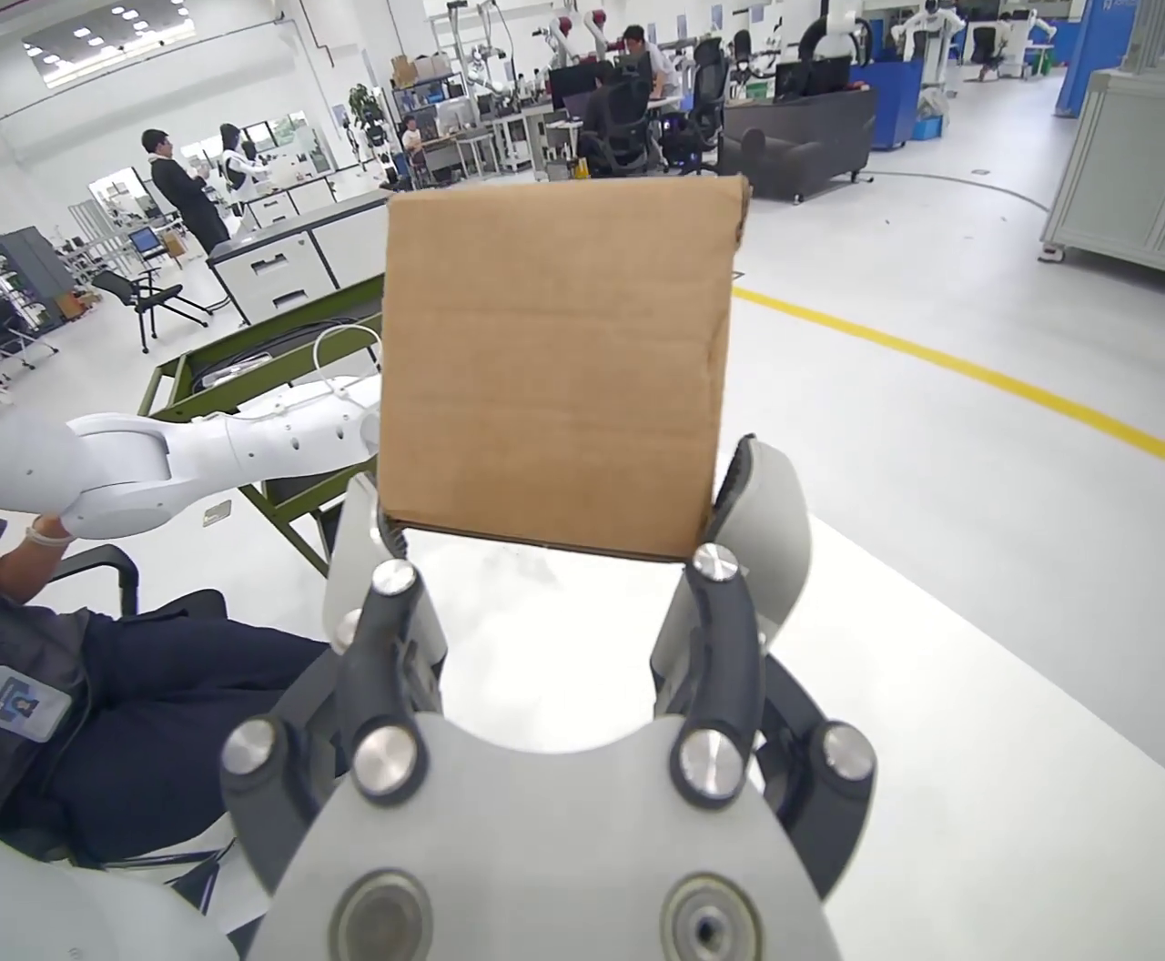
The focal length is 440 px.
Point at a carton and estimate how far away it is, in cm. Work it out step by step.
Location: (556, 363)
Edge pixels: (537, 545), (570, 181)
Size in pixels = sqrt((570 - 537)^2 + (545 - 181)^2) = 365 px
True size ≈ 7.7 cm
Depth = focal length * true size / size in pixels = 440 * 7.7 / 365 = 9.3 cm
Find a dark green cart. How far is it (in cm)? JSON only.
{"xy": [271, 363], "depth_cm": 90.5}
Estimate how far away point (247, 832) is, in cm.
5.8
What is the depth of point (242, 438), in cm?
48.0
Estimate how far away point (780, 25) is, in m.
2.71
